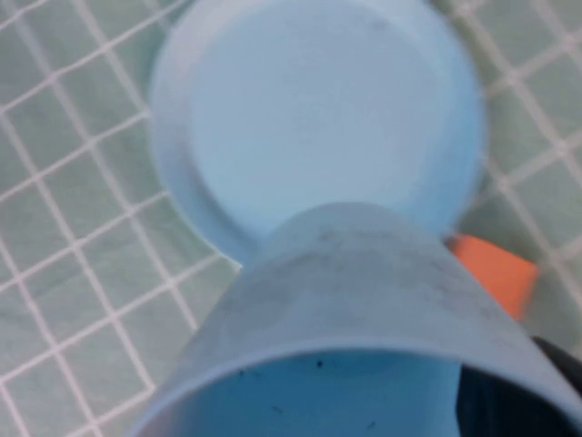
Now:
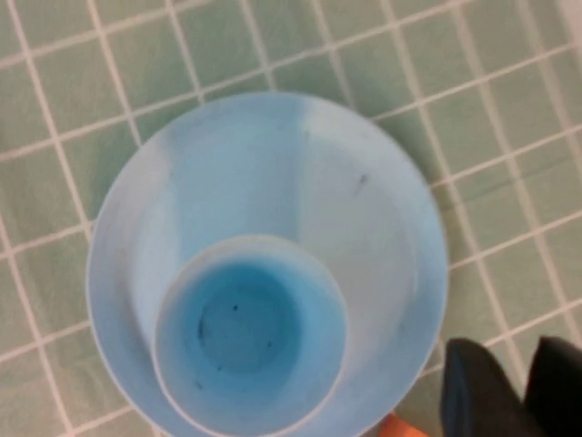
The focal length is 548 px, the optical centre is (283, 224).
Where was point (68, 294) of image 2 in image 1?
[144, 172]
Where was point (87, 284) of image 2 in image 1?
[155, 158]
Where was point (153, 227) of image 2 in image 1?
[198, 102]
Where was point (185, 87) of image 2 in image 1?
out of view
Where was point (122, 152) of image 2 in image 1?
[159, 43]
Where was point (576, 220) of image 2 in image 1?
out of view
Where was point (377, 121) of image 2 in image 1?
out of view
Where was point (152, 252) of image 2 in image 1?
[202, 124]
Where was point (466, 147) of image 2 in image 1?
out of view
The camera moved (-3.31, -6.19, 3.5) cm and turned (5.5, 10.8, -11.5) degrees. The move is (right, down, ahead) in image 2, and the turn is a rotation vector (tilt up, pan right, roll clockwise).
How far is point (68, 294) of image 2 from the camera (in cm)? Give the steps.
In image 1: (144, 172)
Lens distortion: small
Corrected for the turn = (144, 172) rotated by (-5.5, -10.8, 11.5) degrees = (38, 184)
Shift in y = 184 - 294 = -110 px
Pixels from centre = 184 - 224 = -40 px
Depth = (focal length * move down - pixels from centre * move ahead) / shift = (548 * (-6.19) - (-40) * 3.5) / (-110) = (-3392.12 - (-140)) / (-110) = -3252.12 / (-110) = 29.6 cm
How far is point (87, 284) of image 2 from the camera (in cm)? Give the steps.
In image 1: (155, 158)
Lens distortion: small
Corrected for the turn = (155, 158) rotated by (-5.5, -10.8, 11.5) degrees = (54, 172)
Shift in y = 172 - 284 = -112 px
Pixels from centre = 172 - 224 = -52 px
Depth = (focal length * move down - pixels from centre * move ahead) / shift = (548 * (-6.19) - (-52) * 3.5) / (-112) = (-3392.12 - (-182)) / (-112) = -3210.12 / (-112) = 28.7 cm
